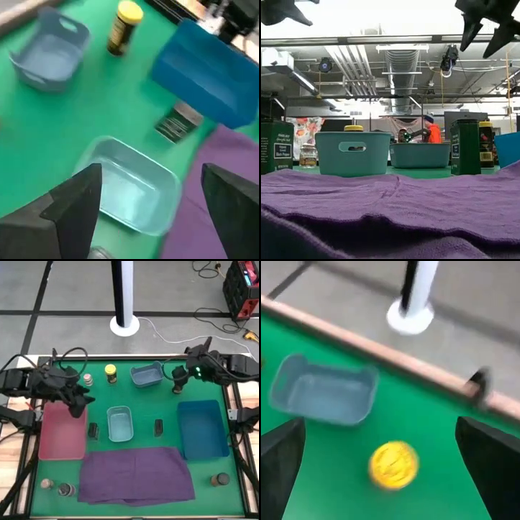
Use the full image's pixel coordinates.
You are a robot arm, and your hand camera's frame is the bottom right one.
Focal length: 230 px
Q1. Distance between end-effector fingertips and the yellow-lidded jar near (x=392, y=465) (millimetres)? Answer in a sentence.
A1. Right now, the yellow-lidded jar near (x=392, y=465) is 172 millimetres from the gripper tips.

